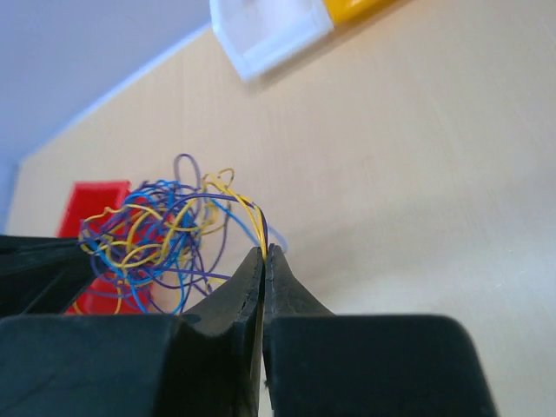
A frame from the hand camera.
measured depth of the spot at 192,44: 22 inches
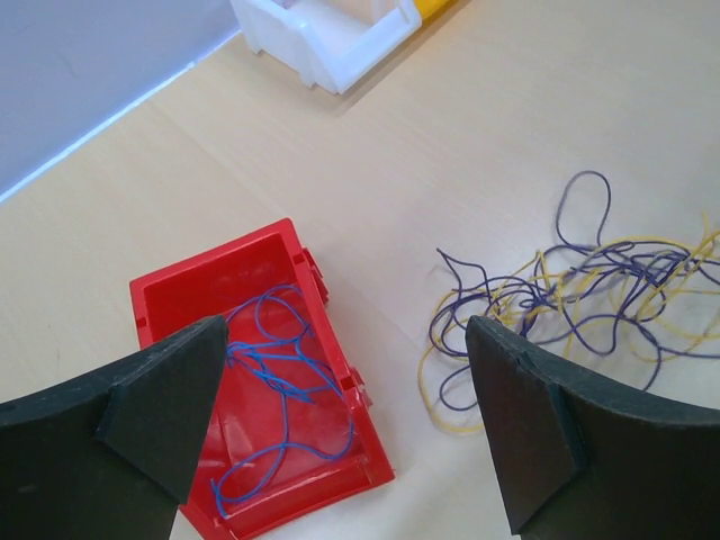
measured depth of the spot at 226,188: 17 inches
